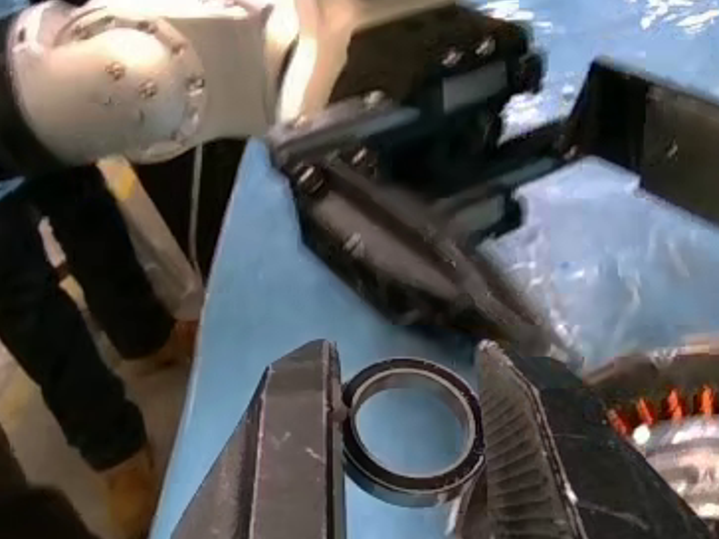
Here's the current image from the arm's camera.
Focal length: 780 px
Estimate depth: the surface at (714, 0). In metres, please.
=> Around 0.375 metres
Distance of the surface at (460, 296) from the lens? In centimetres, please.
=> Around 14.1 centimetres
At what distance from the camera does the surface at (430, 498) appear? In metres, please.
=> Around 0.099 metres
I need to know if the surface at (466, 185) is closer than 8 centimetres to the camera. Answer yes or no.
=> No
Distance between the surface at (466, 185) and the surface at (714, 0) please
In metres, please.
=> Around 0.243 metres
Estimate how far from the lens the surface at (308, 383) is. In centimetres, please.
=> Around 8.4 centimetres
